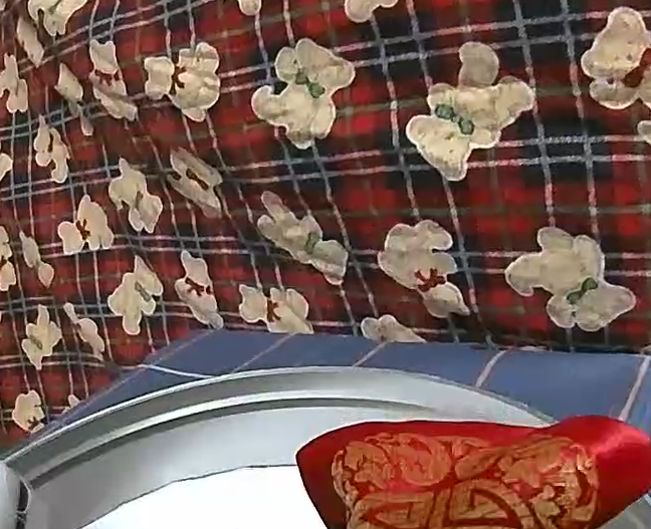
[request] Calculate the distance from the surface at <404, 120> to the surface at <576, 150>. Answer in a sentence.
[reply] The distance separating the surface at <404, 120> and the surface at <576, 150> is roughly 10.3 centimeters.
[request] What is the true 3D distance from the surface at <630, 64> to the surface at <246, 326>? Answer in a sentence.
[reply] In the real scene, the surface at <630, 64> and the surface at <246, 326> are separated by 37.8 centimeters, point to point.
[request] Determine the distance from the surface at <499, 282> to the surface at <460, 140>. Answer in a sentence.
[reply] The 3D distance between the surface at <499, 282> and the surface at <460, 140> comes to 9.4 centimeters.
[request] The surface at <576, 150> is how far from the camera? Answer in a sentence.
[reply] The estimated depth of the surface at <576, 150> from the camera is 31.4 centimeters.
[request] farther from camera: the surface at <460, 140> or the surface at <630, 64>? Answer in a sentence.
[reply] Between the surface at <460, 140> and the surface at <630, 64>, the object deeper in the scene is the surface at <460, 140>.
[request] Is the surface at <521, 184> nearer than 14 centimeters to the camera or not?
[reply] Nope.
